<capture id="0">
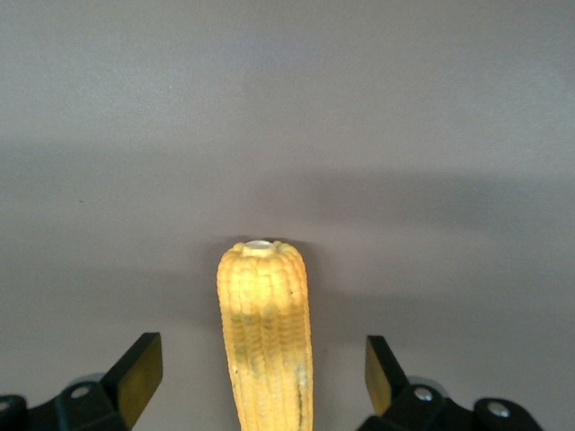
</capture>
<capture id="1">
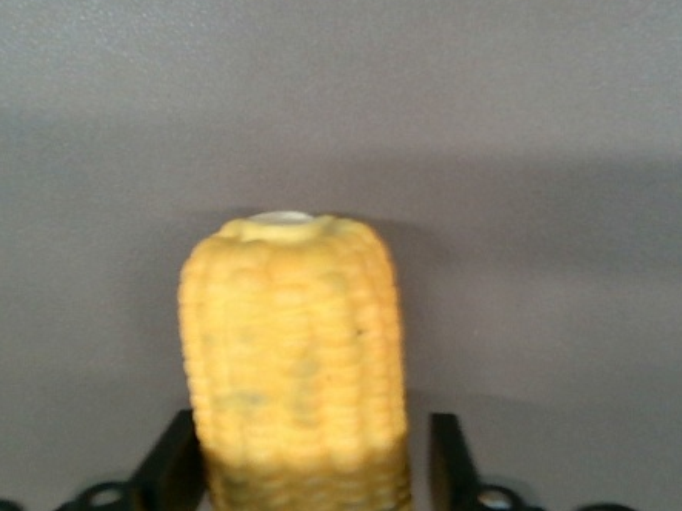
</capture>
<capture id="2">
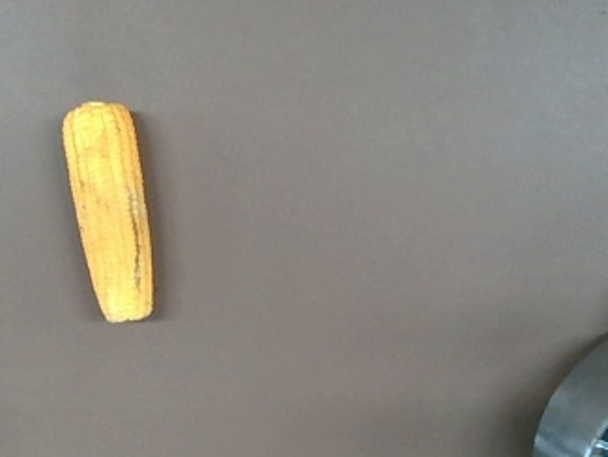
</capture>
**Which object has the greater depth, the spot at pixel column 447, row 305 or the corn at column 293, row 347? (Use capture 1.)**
The spot at pixel column 447, row 305.

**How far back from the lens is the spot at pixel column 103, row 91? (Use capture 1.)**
Approximately 152 mm.

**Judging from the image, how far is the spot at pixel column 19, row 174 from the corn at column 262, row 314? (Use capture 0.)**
Approximately 174 mm.

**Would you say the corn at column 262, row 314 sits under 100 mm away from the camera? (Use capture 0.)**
No.

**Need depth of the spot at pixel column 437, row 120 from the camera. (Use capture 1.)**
Approximately 148 mm.

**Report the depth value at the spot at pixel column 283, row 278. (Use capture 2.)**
Approximately 552 mm.

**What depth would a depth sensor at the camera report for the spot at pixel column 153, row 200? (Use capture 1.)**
Approximately 159 mm.

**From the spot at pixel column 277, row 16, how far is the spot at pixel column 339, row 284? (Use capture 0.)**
Approximately 157 mm.

